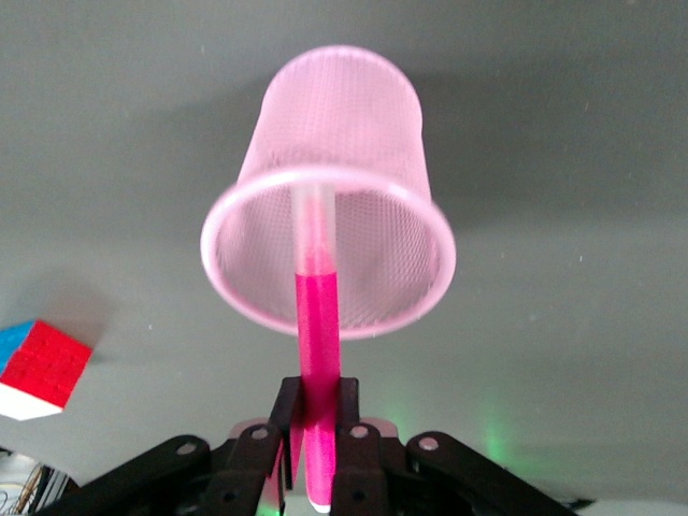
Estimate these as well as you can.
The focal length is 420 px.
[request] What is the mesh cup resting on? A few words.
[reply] A grey surface
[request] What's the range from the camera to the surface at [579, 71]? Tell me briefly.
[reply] Around 18.9 cm.
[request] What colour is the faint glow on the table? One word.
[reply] Green
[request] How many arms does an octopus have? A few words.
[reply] Eight arms
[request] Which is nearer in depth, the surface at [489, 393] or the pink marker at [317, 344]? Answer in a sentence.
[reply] The nearer one is the pink marker at [317, 344].
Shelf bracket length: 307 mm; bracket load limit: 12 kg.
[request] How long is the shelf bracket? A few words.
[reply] 307 mm
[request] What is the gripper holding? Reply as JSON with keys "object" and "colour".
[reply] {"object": "marker-like stick", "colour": "pink"}
